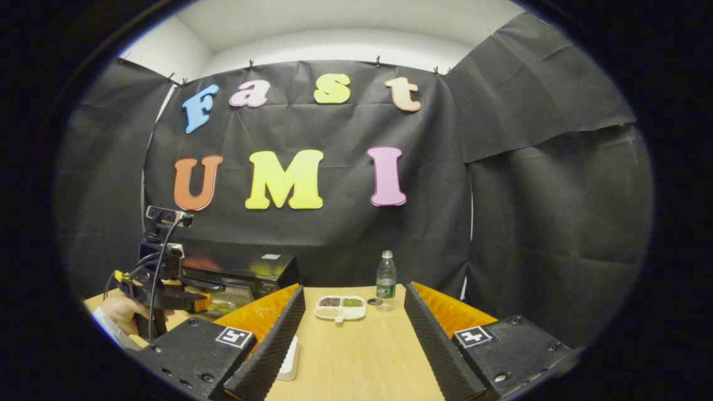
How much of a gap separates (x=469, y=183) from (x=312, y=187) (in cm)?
79.5

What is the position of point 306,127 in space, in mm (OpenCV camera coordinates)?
(-239, -400, 898)

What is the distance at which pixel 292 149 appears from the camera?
0.879 m

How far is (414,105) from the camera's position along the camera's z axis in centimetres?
95.7

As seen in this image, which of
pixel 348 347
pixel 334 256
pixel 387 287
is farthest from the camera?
pixel 334 256

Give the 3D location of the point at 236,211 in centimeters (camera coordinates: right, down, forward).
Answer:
(-55.0, 5.2, 80.4)

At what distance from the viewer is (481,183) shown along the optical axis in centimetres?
84.4

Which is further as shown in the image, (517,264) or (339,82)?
(339,82)

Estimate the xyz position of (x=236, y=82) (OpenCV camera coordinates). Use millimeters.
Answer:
(-699, -802, 823)

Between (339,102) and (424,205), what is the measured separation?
72.1 cm

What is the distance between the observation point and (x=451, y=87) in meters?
0.988

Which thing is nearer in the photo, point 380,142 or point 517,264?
point 517,264

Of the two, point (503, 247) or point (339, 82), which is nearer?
point (503, 247)

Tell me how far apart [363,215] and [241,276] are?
1.933ft

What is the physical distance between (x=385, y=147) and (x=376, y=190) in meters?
0.244

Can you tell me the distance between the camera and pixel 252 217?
32.25 inches

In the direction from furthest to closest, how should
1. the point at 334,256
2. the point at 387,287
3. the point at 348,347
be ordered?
the point at 334,256 > the point at 387,287 > the point at 348,347

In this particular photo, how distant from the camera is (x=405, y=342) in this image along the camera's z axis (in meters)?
0.363

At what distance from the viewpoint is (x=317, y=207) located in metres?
0.863

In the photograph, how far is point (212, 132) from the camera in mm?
786

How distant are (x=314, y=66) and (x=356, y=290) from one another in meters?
1.349

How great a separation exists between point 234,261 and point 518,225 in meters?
1.018

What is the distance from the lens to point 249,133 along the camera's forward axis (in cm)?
84.7
